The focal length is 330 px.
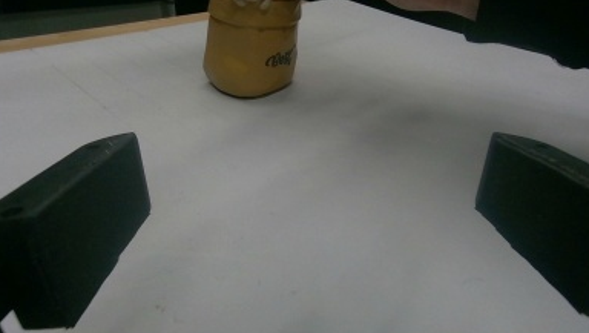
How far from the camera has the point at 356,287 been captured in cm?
15.5

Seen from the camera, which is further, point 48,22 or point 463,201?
point 48,22

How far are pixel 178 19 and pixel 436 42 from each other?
37.5 centimetres

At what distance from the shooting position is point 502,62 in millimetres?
445

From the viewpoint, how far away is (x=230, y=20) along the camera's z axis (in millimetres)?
254

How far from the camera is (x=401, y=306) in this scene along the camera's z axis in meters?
0.15

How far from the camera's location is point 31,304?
0.06m

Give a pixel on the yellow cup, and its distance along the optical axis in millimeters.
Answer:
(252, 46), 262 millimeters

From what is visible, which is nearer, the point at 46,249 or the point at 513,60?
the point at 46,249

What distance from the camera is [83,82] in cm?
28.5

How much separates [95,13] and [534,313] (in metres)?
1.82

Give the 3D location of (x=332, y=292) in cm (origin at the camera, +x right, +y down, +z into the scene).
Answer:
(1.7, 5.7, 15.1)

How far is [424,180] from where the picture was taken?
226 millimetres

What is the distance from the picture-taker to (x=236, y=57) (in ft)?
0.88

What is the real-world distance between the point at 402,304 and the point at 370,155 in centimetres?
11.6

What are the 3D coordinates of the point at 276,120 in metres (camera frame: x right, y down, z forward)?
(-0.014, -0.037, 0.268)

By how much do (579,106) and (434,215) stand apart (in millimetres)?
283

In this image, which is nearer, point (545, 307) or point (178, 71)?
point (545, 307)
